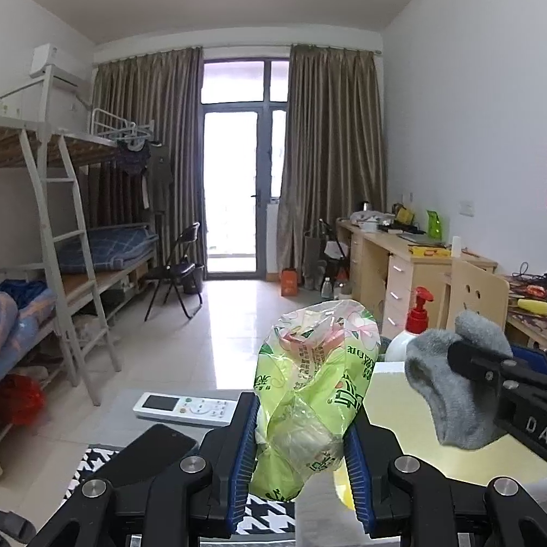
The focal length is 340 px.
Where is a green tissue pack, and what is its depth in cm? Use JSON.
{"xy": [316, 398], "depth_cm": 9.9}
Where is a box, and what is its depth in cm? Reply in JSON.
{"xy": [388, 371], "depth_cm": 27.2}
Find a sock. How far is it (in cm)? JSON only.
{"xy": [451, 387], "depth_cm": 16.8}
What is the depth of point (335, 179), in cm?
334.3
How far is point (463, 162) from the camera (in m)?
1.903
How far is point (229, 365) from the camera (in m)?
2.006
